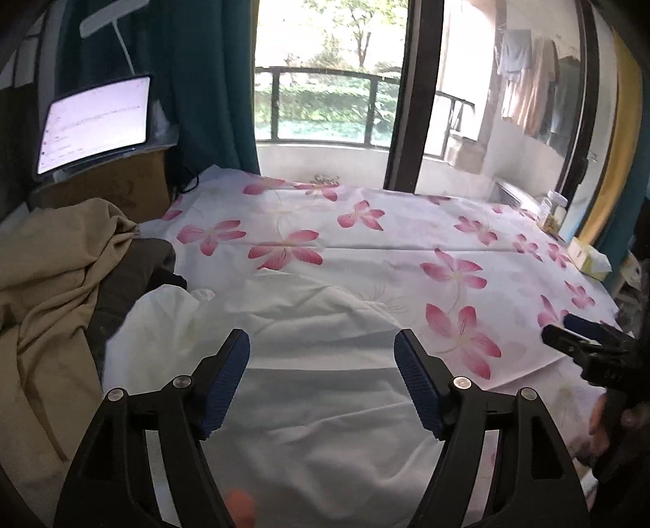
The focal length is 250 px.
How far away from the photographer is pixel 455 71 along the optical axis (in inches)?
57.13

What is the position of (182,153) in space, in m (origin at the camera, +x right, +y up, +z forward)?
(-0.297, 0.238, 0.436)

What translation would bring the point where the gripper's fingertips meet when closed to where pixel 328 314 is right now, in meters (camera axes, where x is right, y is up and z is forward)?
(0.005, 0.000, 0.043)

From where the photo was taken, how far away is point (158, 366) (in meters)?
0.123

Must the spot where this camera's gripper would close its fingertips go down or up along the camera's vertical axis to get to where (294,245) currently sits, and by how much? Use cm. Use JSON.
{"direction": "up", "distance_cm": 6.3}

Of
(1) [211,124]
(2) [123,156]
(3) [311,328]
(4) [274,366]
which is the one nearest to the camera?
(4) [274,366]

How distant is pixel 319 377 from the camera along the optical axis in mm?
139

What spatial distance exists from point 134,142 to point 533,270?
73.1cm

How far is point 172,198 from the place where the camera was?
1.261 feet

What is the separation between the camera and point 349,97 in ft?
4.177

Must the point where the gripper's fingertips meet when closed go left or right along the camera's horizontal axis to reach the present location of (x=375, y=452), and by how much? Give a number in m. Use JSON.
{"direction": "right", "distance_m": 0.030}

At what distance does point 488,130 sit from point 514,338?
222.3 centimetres

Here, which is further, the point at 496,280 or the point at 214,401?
the point at 496,280

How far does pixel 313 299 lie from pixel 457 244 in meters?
0.321

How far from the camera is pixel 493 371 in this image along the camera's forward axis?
0.670ft

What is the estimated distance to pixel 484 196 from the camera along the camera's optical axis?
203.9 cm

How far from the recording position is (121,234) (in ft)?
0.664

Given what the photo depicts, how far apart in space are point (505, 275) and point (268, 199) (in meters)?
0.442

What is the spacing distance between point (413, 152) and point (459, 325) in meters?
0.472

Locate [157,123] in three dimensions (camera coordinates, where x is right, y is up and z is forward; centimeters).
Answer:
(-33.2, 28.7, 36.5)

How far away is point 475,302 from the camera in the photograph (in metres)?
0.283

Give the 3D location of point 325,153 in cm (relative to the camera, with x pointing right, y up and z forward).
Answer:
(2.4, 72.7, 150.9)

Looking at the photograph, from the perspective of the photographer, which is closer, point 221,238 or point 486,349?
point 486,349

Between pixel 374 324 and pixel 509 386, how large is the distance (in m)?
0.182

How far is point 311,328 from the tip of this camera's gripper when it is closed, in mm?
34

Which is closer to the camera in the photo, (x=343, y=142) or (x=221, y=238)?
(x=221, y=238)

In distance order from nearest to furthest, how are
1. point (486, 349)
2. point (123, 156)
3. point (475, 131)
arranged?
point (486, 349)
point (123, 156)
point (475, 131)
